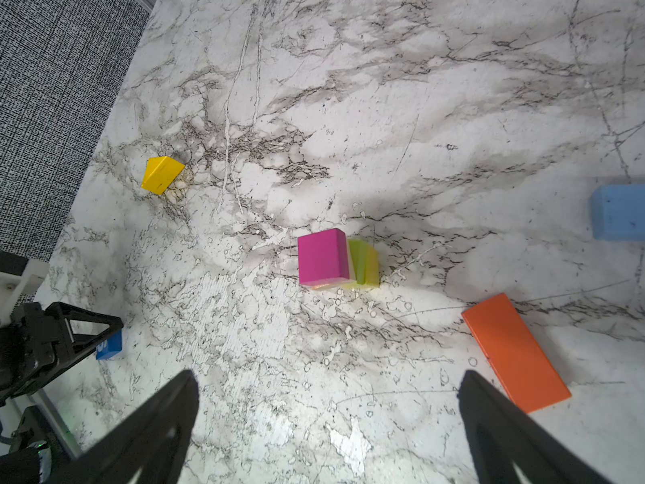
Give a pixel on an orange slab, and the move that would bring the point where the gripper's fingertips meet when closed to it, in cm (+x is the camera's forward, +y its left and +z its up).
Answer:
(515, 352), offset (6.6, -11.5, -1.5)

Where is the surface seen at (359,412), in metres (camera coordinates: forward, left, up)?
(0.212, -0.029, -0.123)

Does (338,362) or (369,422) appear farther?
(338,362)

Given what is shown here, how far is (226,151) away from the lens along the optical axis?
13.95 inches

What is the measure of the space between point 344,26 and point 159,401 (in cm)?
36.3

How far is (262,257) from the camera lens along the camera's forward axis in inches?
11.36

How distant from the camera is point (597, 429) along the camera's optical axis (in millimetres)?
150

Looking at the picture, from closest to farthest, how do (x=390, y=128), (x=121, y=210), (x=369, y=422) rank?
(x=369, y=422)
(x=390, y=128)
(x=121, y=210)

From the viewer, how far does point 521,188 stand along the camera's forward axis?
190 millimetres

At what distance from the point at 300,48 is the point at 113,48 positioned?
529 mm

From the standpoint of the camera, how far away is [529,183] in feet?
0.619

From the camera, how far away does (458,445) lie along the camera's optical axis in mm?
179

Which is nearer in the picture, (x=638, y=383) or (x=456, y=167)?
(x=638, y=383)

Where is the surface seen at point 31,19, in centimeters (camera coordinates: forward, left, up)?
(49.2, 52.8, 37.9)

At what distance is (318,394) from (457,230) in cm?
16.9

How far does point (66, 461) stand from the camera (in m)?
0.357

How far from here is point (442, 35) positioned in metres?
0.244

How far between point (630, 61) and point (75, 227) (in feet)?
2.455
